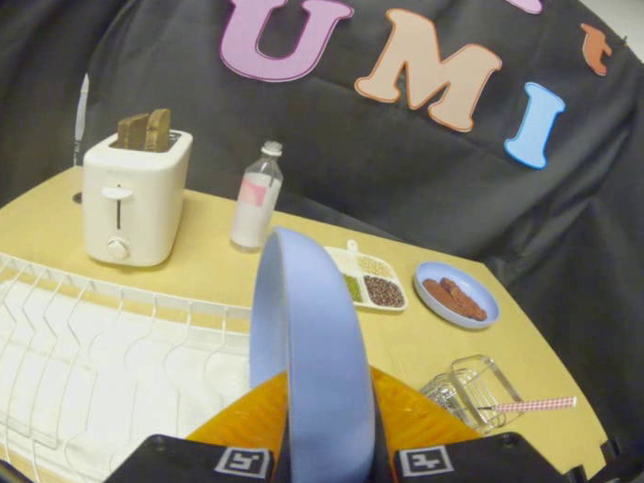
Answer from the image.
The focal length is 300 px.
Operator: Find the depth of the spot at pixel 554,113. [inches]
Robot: 27.3 inches
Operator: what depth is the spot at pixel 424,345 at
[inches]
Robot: 17.6 inches
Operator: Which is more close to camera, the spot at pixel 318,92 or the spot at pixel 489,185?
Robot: the spot at pixel 318,92
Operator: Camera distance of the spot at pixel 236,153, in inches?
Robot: 30.6 inches
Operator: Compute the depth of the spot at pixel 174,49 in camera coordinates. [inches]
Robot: 22.1 inches
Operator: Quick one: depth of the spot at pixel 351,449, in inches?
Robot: 3.0 inches
